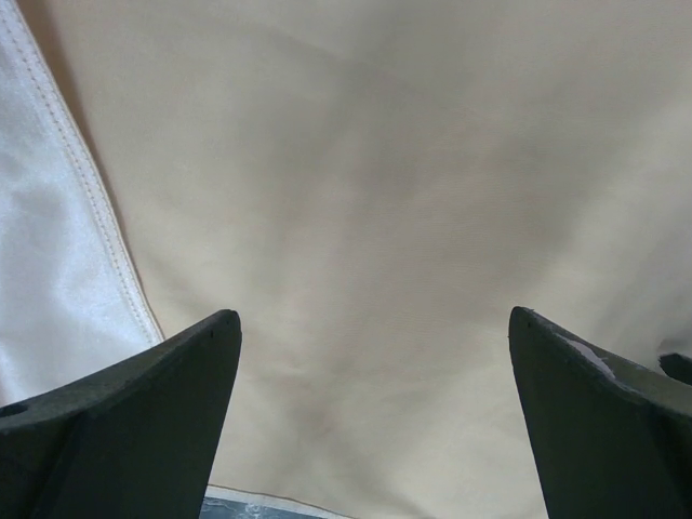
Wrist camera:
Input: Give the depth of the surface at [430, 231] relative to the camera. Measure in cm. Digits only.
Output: 22
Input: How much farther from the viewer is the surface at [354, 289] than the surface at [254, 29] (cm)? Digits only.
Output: 4
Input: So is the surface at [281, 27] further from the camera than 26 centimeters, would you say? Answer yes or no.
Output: No.
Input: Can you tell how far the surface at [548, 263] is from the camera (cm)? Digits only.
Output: 23
